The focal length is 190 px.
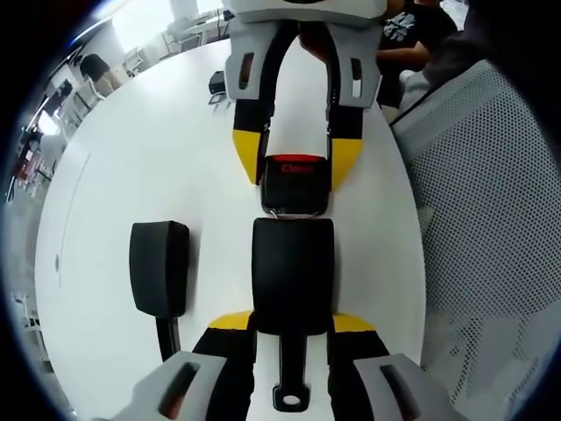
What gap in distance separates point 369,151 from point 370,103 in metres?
0.074

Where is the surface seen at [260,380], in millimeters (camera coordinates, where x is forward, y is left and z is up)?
(105, 22, -124)

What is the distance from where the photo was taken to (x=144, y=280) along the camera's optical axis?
4.06 inches

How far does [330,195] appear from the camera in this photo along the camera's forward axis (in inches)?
5.80

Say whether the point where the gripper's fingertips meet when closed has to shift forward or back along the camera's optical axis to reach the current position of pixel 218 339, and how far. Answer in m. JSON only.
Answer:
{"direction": "back", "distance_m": 0.049}

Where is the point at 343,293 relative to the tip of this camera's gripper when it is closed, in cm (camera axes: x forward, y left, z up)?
(1.0, -3.6, 0.6)

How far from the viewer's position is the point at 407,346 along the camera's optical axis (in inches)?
4.24

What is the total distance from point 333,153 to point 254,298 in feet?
0.344

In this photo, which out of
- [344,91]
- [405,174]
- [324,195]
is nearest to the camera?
[344,91]

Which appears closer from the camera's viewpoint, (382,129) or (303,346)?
(303,346)

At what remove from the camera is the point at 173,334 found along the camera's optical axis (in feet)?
0.365

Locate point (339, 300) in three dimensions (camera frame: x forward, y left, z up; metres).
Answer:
(0.124, -0.037, -0.057)

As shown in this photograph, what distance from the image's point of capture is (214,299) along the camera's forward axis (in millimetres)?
125

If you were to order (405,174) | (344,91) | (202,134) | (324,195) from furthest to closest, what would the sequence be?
(202,134)
(405,174)
(324,195)
(344,91)

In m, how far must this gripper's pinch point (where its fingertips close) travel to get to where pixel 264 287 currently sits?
0.031

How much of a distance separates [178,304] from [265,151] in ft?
0.435

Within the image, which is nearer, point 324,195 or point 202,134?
point 324,195

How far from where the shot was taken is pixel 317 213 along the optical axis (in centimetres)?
13.3

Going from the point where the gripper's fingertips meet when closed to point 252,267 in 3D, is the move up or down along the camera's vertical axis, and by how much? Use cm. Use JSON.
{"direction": "up", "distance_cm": 3.2}

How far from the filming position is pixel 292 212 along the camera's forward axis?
5.10 inches

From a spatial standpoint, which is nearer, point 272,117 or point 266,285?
point 266,285

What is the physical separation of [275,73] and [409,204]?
15.3cm

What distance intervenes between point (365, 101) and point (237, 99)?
0.082 meters

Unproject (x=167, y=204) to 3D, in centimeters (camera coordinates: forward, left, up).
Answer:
(14.9, 11.5, 1.7)

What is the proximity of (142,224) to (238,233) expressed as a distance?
0.264 ft

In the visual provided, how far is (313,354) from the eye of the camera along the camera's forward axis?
111mm

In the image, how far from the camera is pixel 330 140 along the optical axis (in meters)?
0.112
